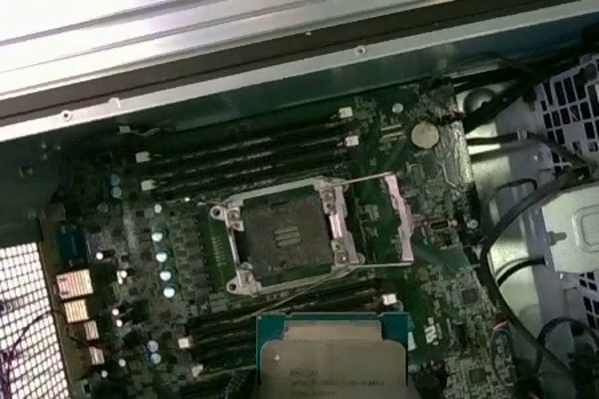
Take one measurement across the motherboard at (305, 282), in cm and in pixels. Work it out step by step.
Actual span ≈ 28.6 cm
Edges: (70, 317), (469, 259)
Apparent span = sqrt((469 - 70)^2 + (317 - 259)^2) = 403 px
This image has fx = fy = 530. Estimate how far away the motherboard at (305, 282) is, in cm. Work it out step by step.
Depth = focal length * actual span / apparent span = 530 * 28.6 / 403 = 37.6 cm
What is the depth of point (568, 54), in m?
0.375
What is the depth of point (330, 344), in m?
0.154
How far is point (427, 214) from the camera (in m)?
0.390
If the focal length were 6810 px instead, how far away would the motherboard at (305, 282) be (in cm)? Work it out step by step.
Depth = focal length * actual span / apparent span = 6810 * 28.6 / 403 = 483.3 cm
